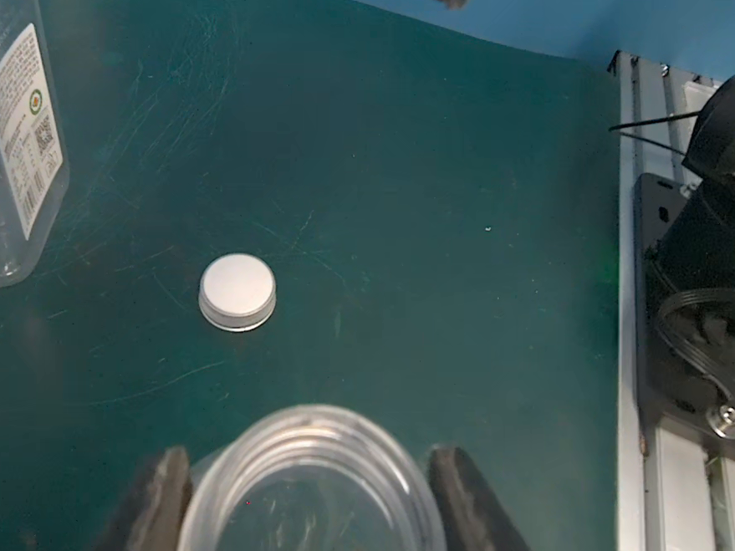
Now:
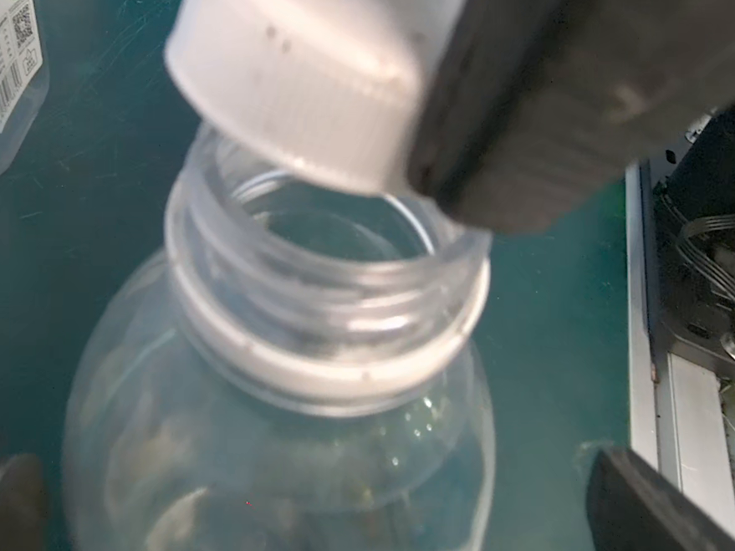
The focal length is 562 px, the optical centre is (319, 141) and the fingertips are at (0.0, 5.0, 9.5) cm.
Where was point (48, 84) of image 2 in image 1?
[69, 175]
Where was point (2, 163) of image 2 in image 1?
[30, 263]
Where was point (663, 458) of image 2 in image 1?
[650, 536]
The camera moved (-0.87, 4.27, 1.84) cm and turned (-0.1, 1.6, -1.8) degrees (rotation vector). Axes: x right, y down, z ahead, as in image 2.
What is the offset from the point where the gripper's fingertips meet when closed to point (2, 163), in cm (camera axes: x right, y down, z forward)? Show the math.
In image 1: (30, 263)
Lens distortion: small, but non-square pixels can throw off triangulation
Estimated depth ~ 25.4 cm
Right of the camera = (x - centre x) * depth / focal length = (2 - 319) * 25.4 / 562 = -14.3 cm
Down from the camera = (y - centre y) * depth / focal length = (163 - 141) * 25.4 / 562 = 1.0 cm
From the fingertips = (right, down, depth) - fingertips = (-14.3, 1.0, 25.4) - (0.0, 5.0, 9.5) = (-14.3, -4.0, 15.9) cm
Between the fingers? no
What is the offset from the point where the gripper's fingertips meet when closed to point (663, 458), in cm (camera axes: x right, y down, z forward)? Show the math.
In image 1: (650, 536)
Lens distortion: small
Corrected for the turn = (650, 536) rotated by (0.1, -1.6, 1.8) degrees = (617, 538)
Shift in y = 538 - 458 = 80 px
Pixels from centre = 538 - 141 = 397 px
Depth = (focal length * move down - pixels from centre * move ahead) / shift = (562 * 4.27 - 397 * 1.84) / 80 = (2399.74 - 730.48) / 80 = 1669.26 / 80 = 20.9 cm
Right of the camera ~ 12.8 cm
Down from the camera ~ 11.0 cm
From the fingertips = (right, down, depth) - fingertips = (12.8, 11.0, 20.9) - (0.0, 5.0, 9.5) = (12.8, 6.0, 11.4) cm
Between the fingers? no
